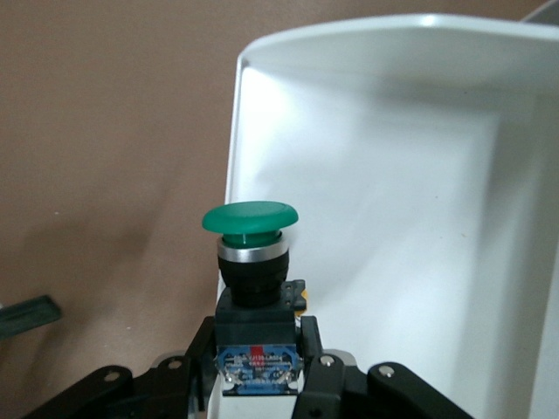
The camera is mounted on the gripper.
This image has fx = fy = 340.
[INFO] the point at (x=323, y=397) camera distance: 9.0cm
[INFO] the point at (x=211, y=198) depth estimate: 26.8cm
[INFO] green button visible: yes
